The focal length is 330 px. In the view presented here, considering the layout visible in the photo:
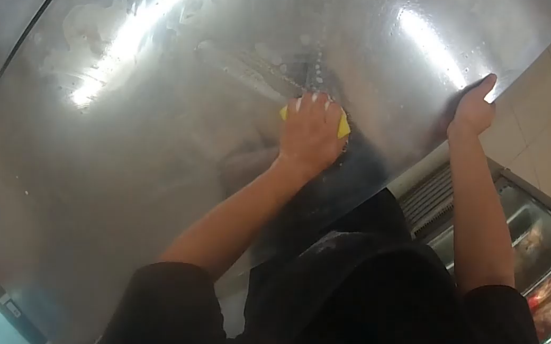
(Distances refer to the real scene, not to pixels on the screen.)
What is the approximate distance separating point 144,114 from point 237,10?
0.770 feet

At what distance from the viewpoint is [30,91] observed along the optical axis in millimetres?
519

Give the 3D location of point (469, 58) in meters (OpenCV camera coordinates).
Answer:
(0.329, -0.173, 0.444)

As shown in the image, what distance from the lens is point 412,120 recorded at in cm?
49.4

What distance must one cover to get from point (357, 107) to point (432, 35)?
17.4 cm

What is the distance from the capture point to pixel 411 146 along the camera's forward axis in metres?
0.514

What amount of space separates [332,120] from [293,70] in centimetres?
10.4

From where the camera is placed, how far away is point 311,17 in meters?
0.450

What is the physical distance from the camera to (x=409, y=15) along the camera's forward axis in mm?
433

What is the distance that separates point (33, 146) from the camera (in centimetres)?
55.5

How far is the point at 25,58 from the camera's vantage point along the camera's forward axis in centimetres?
50.1

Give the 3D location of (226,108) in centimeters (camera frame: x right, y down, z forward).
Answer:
(-7.7, -10.0, 50.1)

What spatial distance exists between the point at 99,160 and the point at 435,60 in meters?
0.611

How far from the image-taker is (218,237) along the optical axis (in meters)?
0.383

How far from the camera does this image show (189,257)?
0.379 meters

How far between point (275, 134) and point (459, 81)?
327mm

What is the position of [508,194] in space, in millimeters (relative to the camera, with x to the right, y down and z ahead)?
(884, 107, 990)
